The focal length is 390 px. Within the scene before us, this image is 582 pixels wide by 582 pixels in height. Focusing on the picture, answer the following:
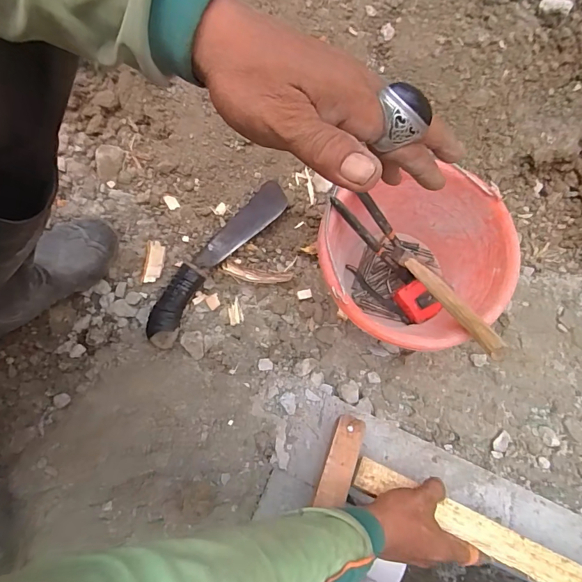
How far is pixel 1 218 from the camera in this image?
13.23 inches

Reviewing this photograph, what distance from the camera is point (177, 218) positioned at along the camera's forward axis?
666 mm

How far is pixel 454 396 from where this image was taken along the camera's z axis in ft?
1.916

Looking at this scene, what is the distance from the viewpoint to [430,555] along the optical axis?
0.421 meters

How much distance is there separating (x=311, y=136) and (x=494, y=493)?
1.807ft

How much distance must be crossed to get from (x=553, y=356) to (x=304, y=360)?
38.4 cm

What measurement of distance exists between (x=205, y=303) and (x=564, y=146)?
0.677 meters

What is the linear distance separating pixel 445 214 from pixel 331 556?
0.456 metres

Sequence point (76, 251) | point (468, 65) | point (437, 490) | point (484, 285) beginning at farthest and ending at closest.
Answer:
point (468, 65)
point (76, 251)
point (484, 285)
point (437, 490)

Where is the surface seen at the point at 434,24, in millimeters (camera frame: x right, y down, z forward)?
(242, -451, 668)

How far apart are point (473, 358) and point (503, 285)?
0.159 m

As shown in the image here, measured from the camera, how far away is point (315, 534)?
363mm

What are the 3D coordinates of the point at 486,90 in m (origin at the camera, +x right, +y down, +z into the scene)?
(0.330, -0.339, 0.665)

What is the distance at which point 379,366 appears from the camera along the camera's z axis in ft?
1.970

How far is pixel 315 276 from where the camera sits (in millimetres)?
651

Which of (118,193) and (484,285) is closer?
(484,285)

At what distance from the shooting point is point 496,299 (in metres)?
0.481

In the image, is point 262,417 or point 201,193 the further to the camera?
point 201,193

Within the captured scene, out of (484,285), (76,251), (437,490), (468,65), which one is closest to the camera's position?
(437,490)

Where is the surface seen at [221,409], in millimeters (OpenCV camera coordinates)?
(-100, 170, 564)

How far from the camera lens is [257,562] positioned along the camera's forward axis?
0.310m

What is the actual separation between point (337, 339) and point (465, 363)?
7.77 inches

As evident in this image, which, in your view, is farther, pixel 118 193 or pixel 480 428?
pixel 118 193
